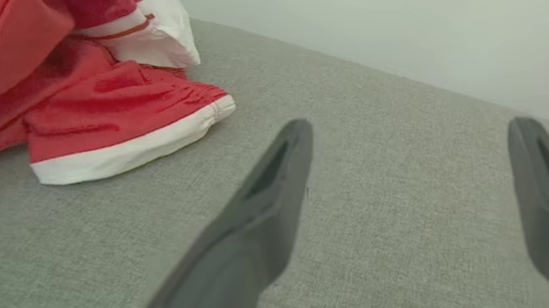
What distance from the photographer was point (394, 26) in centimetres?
58.5

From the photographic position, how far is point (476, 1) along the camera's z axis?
1.751ft

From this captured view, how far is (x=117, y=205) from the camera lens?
28.5cm

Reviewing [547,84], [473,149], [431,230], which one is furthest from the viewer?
[547,84]

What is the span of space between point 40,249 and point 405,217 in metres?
0.185

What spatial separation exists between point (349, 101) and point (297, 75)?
5.7 centimetres

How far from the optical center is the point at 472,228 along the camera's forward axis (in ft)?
0.916

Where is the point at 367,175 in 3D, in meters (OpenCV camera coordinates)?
(0.060, 0.014, 0.314)

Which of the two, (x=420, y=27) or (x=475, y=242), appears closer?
(x=475, y=242)

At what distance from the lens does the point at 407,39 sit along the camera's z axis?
23.14 inches

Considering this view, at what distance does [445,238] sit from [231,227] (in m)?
0.220

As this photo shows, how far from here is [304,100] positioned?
386 millimetres

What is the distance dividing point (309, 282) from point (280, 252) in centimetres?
16.6

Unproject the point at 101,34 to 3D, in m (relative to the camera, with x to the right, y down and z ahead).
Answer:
(-0.106, -0.076, 0.335)

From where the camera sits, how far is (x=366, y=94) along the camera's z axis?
41.2cm

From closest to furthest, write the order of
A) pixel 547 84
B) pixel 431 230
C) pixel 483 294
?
1. pixel 483 294
2. pixel 431 230
3. pixel 547 84

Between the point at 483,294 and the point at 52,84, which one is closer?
the point at 483,294

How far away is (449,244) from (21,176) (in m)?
0.238

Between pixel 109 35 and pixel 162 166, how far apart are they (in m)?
0.095

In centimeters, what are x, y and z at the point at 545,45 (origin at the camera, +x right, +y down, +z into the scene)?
(32.6, -13.2, 52.9)

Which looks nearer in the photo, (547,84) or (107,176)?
(107,176)

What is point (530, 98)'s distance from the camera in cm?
56.8

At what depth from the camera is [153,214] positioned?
0.919ft
